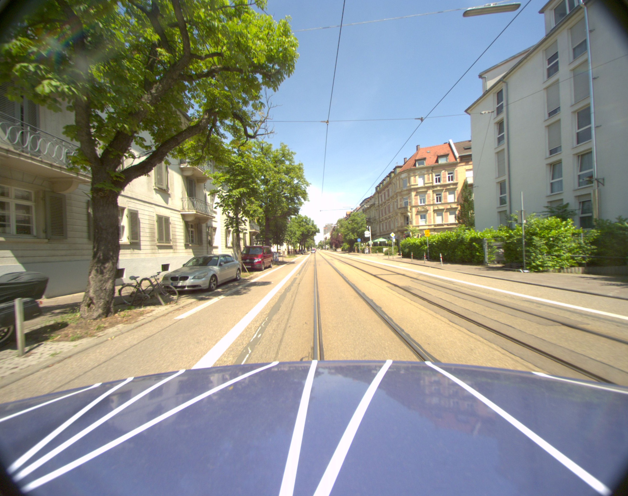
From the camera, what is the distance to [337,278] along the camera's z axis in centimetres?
1224

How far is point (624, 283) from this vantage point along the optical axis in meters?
8.89

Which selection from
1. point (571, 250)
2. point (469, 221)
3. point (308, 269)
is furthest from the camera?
point (469, 221)

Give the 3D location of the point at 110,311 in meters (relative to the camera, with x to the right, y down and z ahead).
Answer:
(-4.81, 1.44, 5.17)

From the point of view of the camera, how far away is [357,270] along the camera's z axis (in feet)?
51.1

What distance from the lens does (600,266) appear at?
10.9 metres

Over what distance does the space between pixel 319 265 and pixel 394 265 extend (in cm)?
710

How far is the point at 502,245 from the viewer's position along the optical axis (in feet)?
42.5

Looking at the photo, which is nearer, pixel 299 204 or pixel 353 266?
pixel 353 266

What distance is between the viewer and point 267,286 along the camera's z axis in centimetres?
1031

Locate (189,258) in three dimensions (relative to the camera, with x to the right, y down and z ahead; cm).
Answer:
(-922, 59, 1612)

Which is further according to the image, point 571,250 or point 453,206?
point 453,206

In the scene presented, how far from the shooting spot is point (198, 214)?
51.0 feet

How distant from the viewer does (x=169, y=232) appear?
46.5 feet

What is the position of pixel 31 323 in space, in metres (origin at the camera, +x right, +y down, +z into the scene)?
(-4.70, 1.22, 3.66)

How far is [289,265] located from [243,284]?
12234 mm

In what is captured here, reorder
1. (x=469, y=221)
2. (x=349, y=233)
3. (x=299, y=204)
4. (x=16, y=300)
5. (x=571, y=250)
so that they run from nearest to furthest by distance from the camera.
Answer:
1. (x=16, y=300)
2. (x=571, y=250)
3. (x=299, y=204)
4. (x=469, y=221)
5. (x=349, y=233)

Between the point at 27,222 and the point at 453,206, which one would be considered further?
the point at 453,206

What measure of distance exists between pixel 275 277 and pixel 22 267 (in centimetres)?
960

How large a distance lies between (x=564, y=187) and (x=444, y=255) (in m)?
8.27

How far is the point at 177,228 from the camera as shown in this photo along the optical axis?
15017 mm

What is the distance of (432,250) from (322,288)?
15.3 metres

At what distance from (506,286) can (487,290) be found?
188 centimetres
